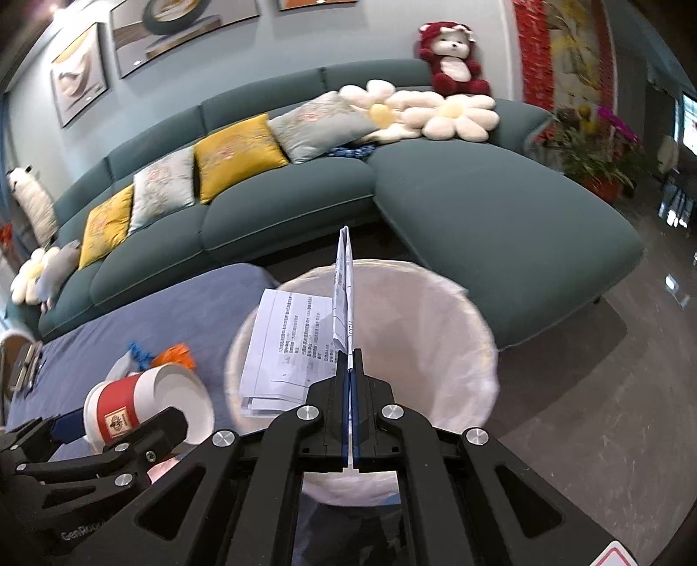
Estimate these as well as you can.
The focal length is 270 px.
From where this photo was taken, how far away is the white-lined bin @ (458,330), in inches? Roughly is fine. 10
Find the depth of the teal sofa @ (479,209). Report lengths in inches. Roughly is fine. 24
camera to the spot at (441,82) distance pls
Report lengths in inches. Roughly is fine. 48
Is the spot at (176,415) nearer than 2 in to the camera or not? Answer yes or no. no
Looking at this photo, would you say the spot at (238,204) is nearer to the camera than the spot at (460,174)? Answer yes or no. no
